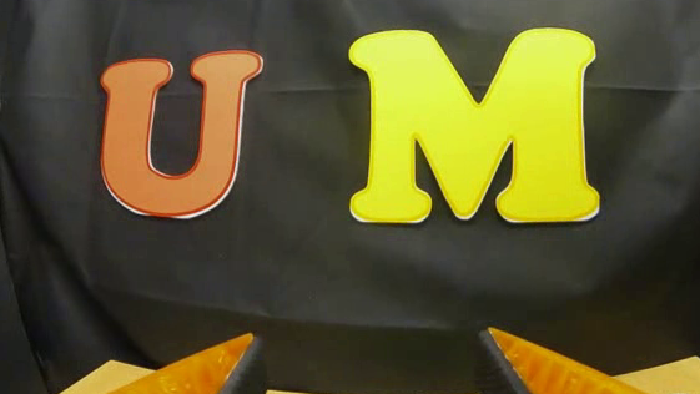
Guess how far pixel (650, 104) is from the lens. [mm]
397
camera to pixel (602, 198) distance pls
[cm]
42.8
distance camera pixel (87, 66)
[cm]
49.7
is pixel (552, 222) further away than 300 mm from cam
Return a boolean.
True
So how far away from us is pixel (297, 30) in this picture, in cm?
45.4
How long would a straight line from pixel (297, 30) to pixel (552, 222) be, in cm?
41.5
